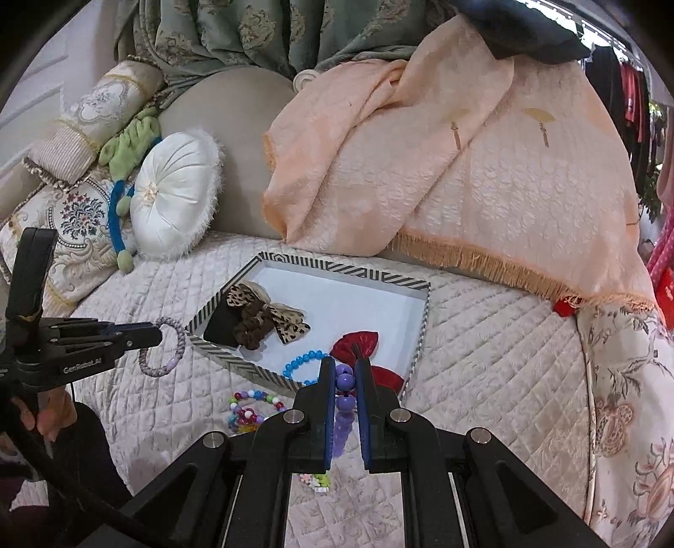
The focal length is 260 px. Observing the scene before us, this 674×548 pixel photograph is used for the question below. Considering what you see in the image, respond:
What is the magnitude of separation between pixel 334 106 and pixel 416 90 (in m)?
0.182

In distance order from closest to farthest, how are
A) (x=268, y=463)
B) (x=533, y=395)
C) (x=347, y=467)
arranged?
(x=268, y=463)
(x=347, y=467)
(x=533, y=395)

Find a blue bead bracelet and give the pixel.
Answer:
(302,365)

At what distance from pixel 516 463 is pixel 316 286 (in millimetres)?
424

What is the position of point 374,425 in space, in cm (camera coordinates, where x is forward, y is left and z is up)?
(7.0, -1.1, -3.7)

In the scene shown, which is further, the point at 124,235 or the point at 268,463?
the point at 124,235

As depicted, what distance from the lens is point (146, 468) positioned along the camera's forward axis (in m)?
0.209

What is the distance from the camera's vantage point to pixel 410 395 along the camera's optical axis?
0.293m

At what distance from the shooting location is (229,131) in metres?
0.535

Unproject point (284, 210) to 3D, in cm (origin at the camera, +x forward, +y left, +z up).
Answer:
(53.7, 11.9, 19.2)

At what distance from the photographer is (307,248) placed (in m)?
0.561

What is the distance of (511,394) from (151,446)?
47.9cm

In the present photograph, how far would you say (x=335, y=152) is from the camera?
444 mm

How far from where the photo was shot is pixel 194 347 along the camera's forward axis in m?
0.368

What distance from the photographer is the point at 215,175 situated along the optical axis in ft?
1.784

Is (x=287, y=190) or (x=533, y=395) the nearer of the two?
(x=533, y=395)

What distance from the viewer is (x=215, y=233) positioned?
700 mm

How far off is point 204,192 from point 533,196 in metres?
0.694
